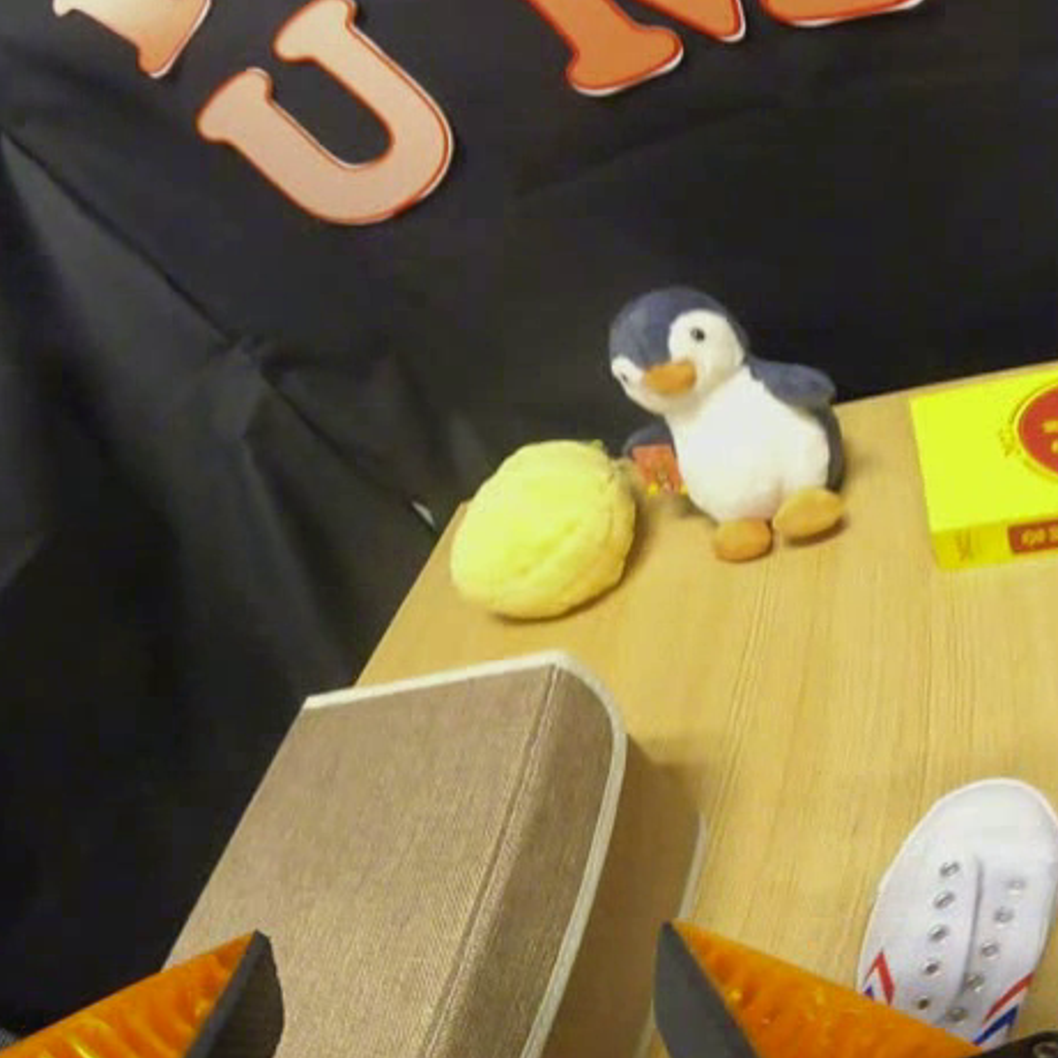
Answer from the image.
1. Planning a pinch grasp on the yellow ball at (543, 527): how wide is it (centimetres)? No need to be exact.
16
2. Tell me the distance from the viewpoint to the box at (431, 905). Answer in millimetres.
275
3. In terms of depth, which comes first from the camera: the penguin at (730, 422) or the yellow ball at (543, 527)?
penguin
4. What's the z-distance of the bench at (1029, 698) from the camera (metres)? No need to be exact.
0.33
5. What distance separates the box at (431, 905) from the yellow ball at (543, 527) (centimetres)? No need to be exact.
41
